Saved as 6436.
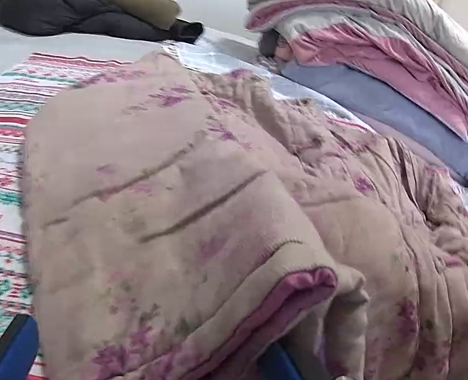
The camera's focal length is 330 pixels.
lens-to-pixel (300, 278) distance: 10.6 cm
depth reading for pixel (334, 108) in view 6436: 84.5 cm
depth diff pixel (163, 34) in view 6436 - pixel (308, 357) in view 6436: 81.8 cm
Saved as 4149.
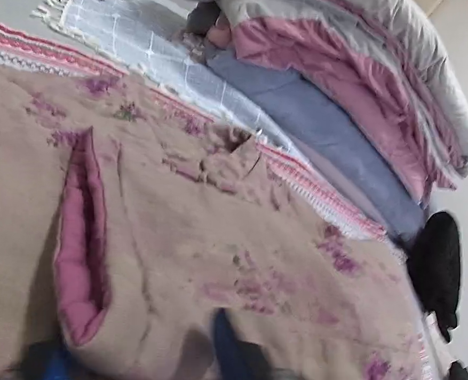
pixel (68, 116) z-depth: 22.0 cm
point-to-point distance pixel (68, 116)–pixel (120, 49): 31.3 cm
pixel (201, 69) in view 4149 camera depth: 61.1 cm
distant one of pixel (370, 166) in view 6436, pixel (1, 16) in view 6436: pixel (1, 16) in view 6436
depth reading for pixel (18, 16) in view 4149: 35.3 cm
